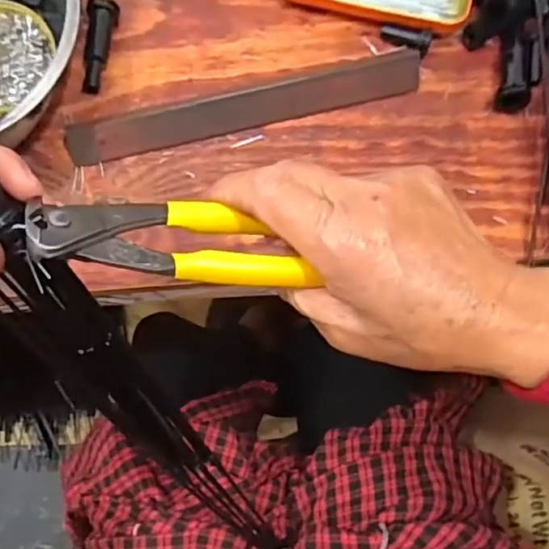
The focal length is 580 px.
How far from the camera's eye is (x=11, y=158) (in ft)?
0.784

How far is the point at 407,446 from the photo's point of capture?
0.553 m

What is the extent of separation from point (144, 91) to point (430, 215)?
0.289m

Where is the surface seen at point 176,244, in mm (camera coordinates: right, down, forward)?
(-74, -19, 436)

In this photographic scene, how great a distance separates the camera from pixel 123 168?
0.453 m

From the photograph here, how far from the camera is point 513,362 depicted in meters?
0.248

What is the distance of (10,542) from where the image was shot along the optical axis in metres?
1.026

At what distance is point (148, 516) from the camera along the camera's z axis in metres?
0.501

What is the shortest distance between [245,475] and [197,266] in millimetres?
363

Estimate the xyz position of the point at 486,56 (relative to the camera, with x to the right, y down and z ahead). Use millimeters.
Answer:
(160, -161, 510)

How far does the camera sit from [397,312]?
24.6 cm

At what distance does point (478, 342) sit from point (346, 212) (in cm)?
7.6

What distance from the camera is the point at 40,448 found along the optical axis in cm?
107.3

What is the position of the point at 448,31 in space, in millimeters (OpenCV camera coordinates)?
(130, -180, 508)

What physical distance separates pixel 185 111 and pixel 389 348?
0.276m

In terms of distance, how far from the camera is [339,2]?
0.507 meters

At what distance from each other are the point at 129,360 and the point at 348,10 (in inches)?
13.24
